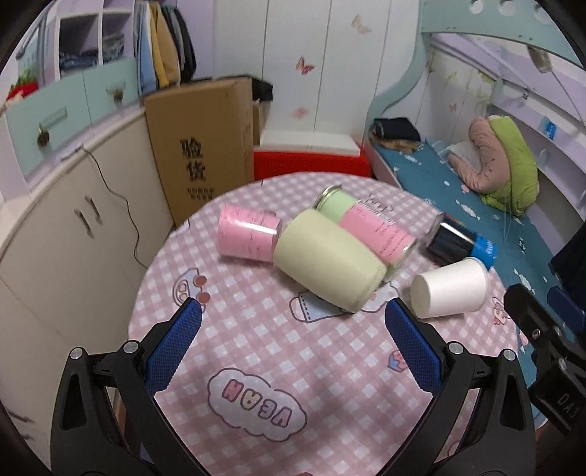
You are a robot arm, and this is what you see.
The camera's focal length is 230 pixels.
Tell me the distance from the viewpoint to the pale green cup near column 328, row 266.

21.5 centimeters.

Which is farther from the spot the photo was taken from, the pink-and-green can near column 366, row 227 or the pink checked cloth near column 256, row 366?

The pink-and-green can.

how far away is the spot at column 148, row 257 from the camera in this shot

95.0 centimeters.

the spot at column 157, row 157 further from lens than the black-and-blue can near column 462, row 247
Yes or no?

Yes.

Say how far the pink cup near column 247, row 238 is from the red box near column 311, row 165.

115.7 centimeters.

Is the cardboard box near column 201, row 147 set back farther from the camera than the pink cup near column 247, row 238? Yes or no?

Yes.

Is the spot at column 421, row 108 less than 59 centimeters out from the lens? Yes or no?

No.

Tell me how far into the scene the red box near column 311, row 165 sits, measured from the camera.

131.0 centimeters.

